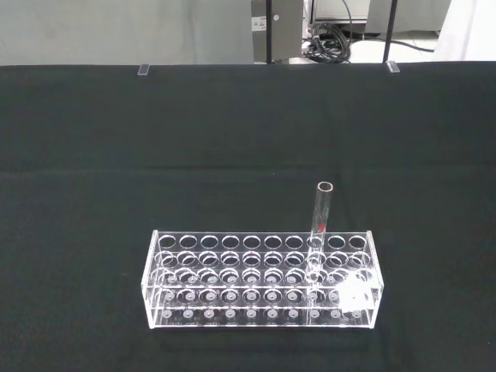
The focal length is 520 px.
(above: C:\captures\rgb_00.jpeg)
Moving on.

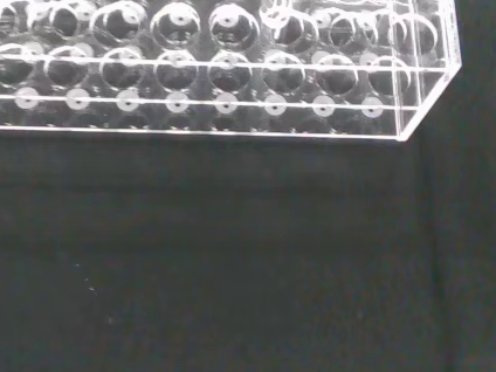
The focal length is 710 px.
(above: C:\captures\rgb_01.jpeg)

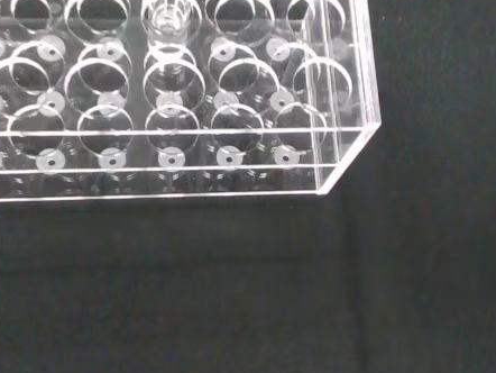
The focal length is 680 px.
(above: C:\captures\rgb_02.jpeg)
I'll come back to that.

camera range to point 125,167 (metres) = 0.268
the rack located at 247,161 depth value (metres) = 0.278
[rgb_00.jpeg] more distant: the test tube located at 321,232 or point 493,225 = point 493,225
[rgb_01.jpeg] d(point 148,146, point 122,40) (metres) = 0.051
